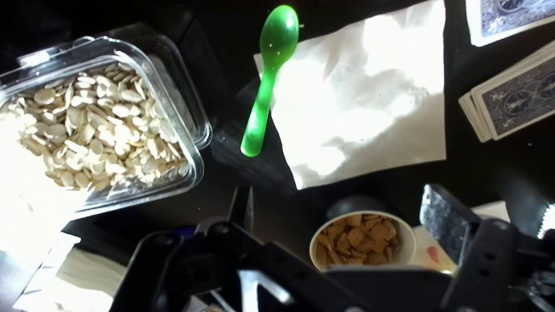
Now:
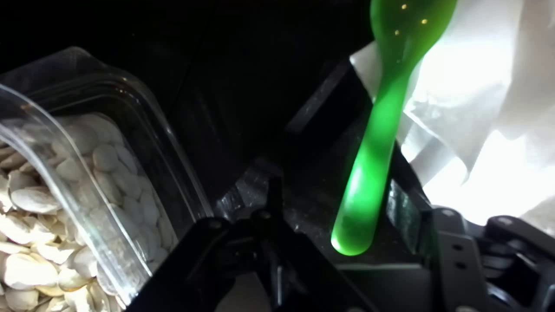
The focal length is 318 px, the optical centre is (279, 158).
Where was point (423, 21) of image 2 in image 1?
[278, 53]
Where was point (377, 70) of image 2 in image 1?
[262, 66]
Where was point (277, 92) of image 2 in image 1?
[216, 69]
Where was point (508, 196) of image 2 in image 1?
[325, 136]
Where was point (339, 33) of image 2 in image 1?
[246, 47]
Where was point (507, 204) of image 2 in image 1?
[324, 140]
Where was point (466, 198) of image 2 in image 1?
[305, 134]
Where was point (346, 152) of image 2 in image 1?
[249, 103]
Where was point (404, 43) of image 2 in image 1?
[271, 59]
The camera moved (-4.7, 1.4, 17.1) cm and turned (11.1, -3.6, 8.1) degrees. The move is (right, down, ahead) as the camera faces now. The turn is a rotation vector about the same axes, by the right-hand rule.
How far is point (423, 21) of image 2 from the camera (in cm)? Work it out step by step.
In image 1: (278, 53)
Lens distortion: small
Without the rotation = (278, 53) rotated by (-11.1, 3.6, -8.1) degrees = (288, 118)
Shift in x = 288 − 423 = -135 px
Pixels from centre = 288 − 279 = 9 px
Depth = (focal length × move right − pixels from centre × move ahead) / shift = (318 × (-4.7) − 9 × 17.1) / (-135) = (-1494.6 − 153.9) / (-135) = -1648.5 / (-135) = 12.2 cm
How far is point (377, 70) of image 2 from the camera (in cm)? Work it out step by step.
In image 1: (262, 66)
Lens distortion: small
Without the rotation = (262, 66) rotated by (-11.1, 3.6, -8.1) degrees = (274, 132)
Shift in x = 274 − 377 = -103 px
Pixels from centre = 274 − 279 = -5 px
Depth = (focal length × move right − pixels from centre × move ahead) / shift = (318 × (-4.7) − (-5) × 17.1) / (-103) = (-1494.6 − (-85.5)) / (-103) = -1409.1 / (-103) = 13.7 cm
